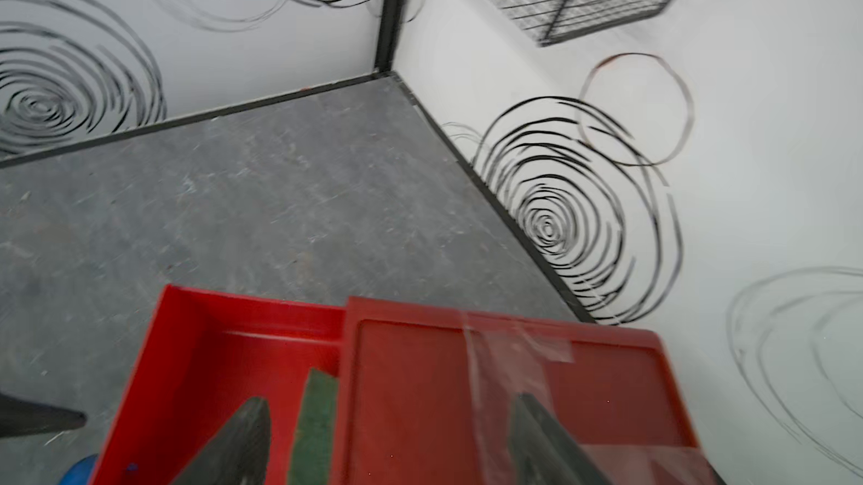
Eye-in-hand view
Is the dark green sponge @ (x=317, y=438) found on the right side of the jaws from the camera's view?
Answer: No.
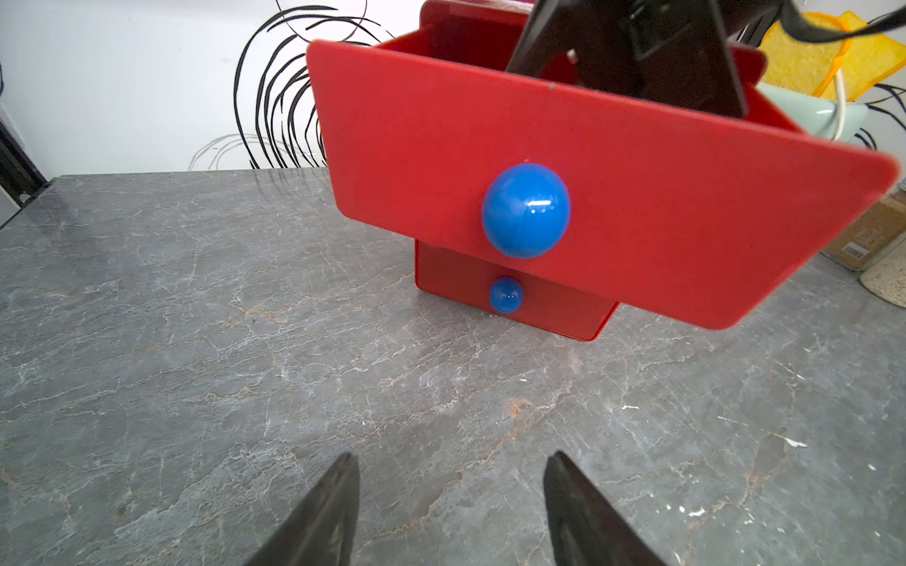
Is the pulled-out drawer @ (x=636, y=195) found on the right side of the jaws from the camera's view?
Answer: Yes.
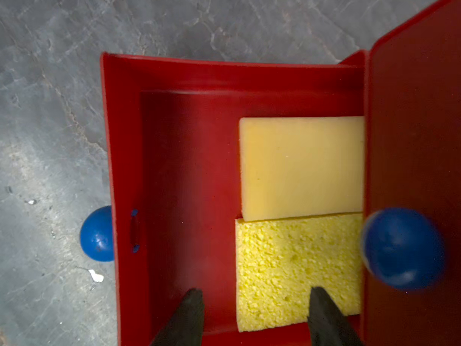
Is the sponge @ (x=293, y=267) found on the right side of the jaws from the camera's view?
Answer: Yes.
